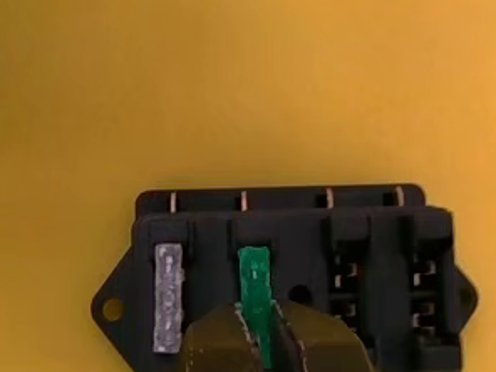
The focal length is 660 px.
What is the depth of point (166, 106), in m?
0.153
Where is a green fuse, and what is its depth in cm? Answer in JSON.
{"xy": [252, 279], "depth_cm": 10.6}
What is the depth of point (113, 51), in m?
0.155
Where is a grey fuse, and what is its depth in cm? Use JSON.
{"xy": [166, 299], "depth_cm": 12.2}
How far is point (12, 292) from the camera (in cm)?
14.7
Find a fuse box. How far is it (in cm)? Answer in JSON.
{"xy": [366, 282], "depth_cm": 12.6}
